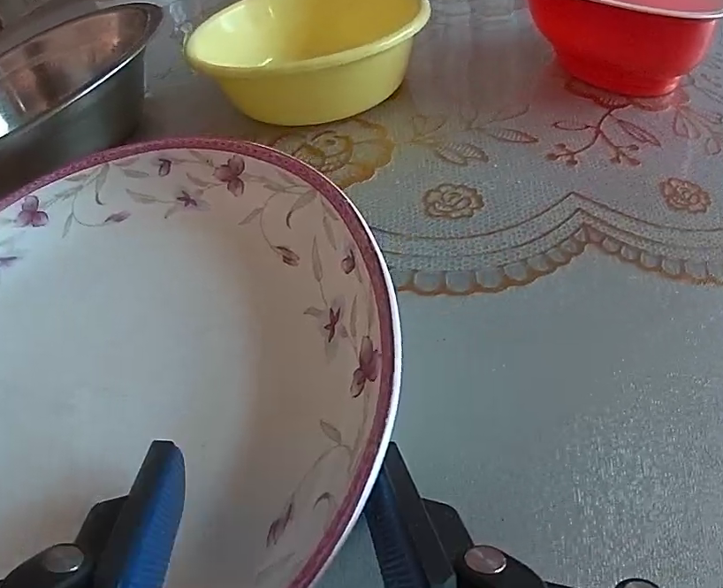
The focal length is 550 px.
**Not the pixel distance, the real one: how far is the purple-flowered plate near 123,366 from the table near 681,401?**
approximately 17.4cm

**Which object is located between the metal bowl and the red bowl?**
The yellow basin is located between the metal bowl and the red bowl.

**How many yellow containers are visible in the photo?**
One

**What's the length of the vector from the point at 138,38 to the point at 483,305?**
approximately 22.3cm

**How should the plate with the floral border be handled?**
It should be gripped gently but securely by its rim and kept level, as it may chip or break if dropped.

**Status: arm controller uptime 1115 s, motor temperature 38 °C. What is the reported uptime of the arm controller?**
1115 s

